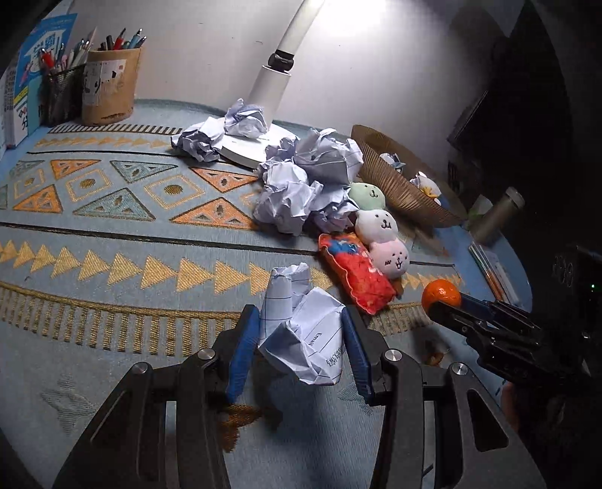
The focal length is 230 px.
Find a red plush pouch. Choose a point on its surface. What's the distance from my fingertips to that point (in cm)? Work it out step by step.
Where the fingertips would meet: at (298, 311), depth ≈ 13.1 cm
Red plush pouch: at (345, 253), depth ≈ 20.0 cm
Forward = object depth - fingertip depth = 20.0 - 13.1 = 6.9 cm
Right of the fingertips ≈ 4.2 cm
Down from the fingertips ≈ -3.3 cm
Total distance = √(forward² + right² + down²) = √(6.9² + 4.2² + (-3.3)²) = 8.7 cm
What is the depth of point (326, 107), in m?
0.376
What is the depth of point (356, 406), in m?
0.133
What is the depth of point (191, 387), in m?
0.056
